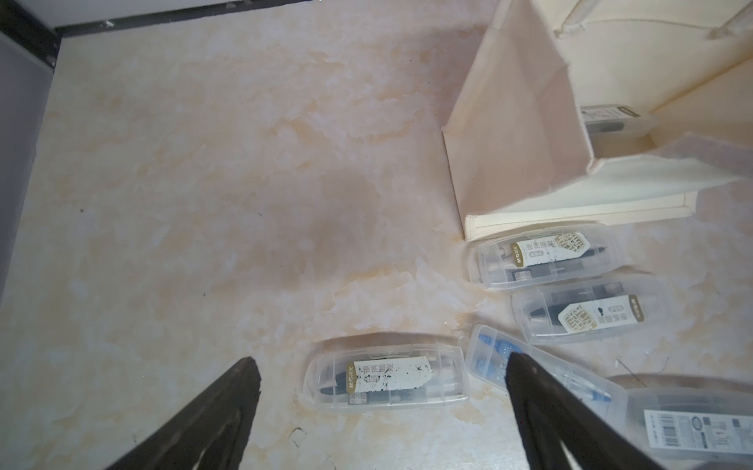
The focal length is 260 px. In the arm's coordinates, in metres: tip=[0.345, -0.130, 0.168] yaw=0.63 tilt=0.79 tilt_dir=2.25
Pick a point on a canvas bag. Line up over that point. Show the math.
Canvas bag: pixel (517, 134)
Spot straight below the gripper: (388, 341)
Offset right in the image ≈ 0.089 m
Offset up in the image ≈ 0.126 m
Image right, in the arm's axes = (cos(yaw), sin(yaw)) = (cos(0.63), sin(0.63)) = (0.808, 0.589)
Image up, in the arm's axes = (-sin(yaw), cos(yaw)) = (-0.589, 0.808)
Move = offset right × image right + offset up × image up = 0.089 × (0.808, 0.589) + 0.126 × (-0.589, 0.808) = (-0.002, 0.154) m
Goal = tip + move = (0.345, -0.130) + (-0.002, 0.154) = (0.343, 0.024) m
Distance to move = √((-0.002)² + 0.154²) = 0.154 m
Already lined up (within 0.02 m)? 0.154 ≥ 0.02, so no
